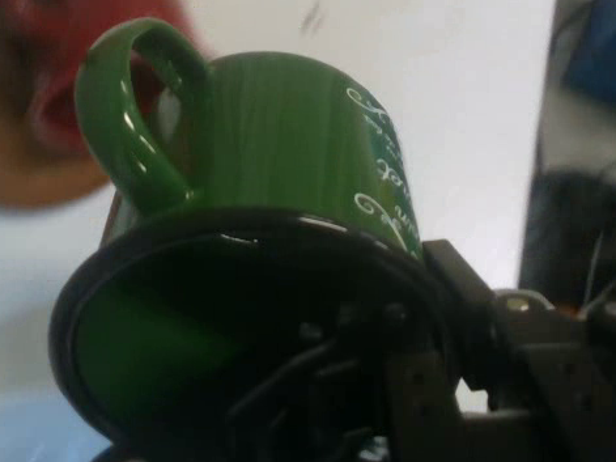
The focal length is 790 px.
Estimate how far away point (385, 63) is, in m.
0.51
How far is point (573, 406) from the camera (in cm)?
10.4
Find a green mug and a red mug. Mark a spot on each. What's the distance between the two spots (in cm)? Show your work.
Green mug: at (255, 128), depth ≈ 16.4 cm
Red mug: at (58, 16), depth ≈ 35.4 cm
Difference across the image ≈ 10.9 cm
Depth difference = 35.4 - 16.4 = 19.0 cm
Total distance = sqrt(difference across the image^2 + depth difference^2) = sqrt(10.9^2 + 19.0^2) = 21.9 cm
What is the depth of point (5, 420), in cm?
38.7
